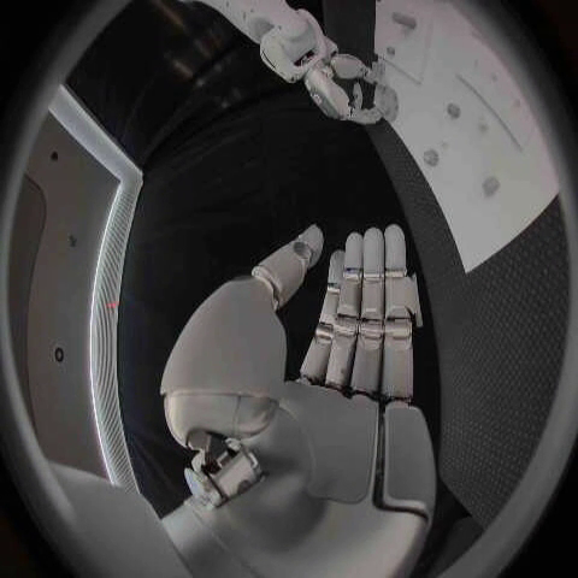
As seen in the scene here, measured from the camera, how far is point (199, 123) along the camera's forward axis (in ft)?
3.347

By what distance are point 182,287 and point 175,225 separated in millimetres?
367

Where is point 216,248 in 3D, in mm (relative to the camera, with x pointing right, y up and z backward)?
(-374, 160, -760)

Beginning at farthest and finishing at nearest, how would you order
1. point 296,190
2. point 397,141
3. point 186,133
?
1. point 186,133
2. point 296,190
3. point 397,141

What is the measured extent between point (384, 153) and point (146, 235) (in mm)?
1455

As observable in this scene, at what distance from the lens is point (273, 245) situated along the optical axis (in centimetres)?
69.5

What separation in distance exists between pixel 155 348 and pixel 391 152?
1214 millimetres

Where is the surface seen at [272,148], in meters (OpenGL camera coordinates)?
(-0.110, 0.656, -0.828)

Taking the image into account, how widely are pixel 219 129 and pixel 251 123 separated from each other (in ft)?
0.942

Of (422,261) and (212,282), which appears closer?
(422,261)

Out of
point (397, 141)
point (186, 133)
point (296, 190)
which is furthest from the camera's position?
point (186, 133)

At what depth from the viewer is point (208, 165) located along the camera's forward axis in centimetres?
91.2

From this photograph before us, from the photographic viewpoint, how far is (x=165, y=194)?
0.964m

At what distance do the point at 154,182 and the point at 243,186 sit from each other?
1054mm

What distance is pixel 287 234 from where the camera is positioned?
0.692 meters

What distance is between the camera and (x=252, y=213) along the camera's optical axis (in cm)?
75.7

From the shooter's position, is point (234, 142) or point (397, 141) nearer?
point (397, 141)

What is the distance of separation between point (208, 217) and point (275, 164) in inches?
16.95

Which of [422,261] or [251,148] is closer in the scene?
[422,261]

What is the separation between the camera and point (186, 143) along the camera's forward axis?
41.51 inches

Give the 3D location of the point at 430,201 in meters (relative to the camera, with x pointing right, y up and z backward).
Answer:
(0.252, 0.127, -0.219)

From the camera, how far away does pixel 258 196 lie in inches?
30.36

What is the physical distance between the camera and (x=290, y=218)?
0.704 metres
